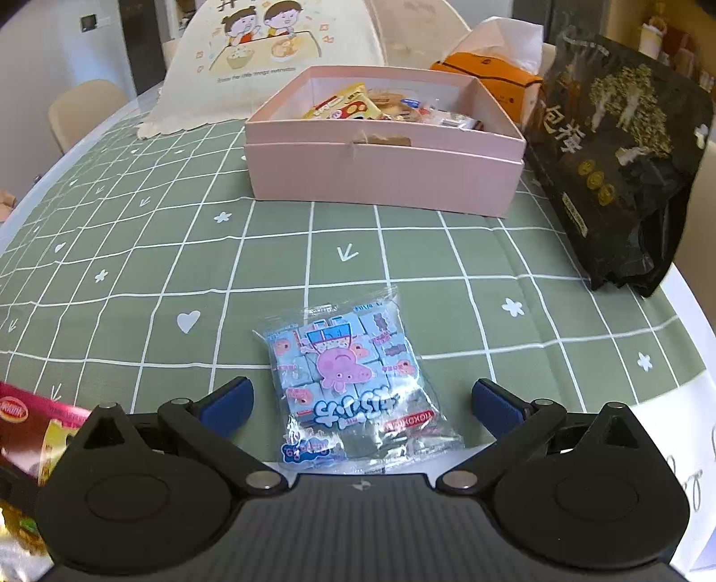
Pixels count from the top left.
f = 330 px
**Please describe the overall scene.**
The photo shows a table covered with a green cloth patterned with white grid lines, hearts, stars and arrows. A small blue packet with a pink cartoon character lies in the foreground, and behind it stand a pink box of packaged items, a black bag, an orange tissue pack and a cream-coloured item printed with cartoon children. Chairs are visible around the table.

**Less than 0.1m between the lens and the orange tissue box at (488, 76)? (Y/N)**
N

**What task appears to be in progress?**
The gripper appears to be about to pick up the small blue packet from the table.

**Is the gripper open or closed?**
It is open.

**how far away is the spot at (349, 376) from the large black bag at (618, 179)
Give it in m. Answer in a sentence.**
The straight-line distance between the large black bag at (618, 179) and the spot at (349, 376) is 0.206m.

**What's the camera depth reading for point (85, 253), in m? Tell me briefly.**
In camera coordinates, point (85, 253) has a depth of 0.219m.

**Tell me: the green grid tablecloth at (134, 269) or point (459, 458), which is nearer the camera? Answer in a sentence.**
Between point (459, 458) and the green grid tablecloth at (134, 269), the nearer to the camera turns out to be point (459, 458).

